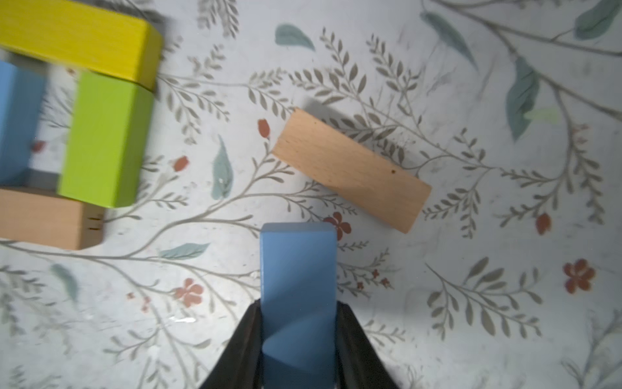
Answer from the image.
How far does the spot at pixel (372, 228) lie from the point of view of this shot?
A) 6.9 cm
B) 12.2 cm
B)

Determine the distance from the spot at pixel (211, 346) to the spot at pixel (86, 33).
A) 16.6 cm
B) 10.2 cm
A)

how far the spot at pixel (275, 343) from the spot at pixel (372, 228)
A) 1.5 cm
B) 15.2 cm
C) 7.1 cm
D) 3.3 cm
C)

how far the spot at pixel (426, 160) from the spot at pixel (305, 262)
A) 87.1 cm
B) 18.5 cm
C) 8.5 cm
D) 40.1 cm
C)

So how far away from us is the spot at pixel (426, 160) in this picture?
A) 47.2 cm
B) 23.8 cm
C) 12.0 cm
C)

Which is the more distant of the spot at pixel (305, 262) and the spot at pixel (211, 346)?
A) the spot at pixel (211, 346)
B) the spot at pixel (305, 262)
A)

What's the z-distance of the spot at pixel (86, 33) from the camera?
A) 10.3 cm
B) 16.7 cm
A)

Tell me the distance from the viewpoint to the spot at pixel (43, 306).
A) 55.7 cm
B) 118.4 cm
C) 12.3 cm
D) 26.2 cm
C)

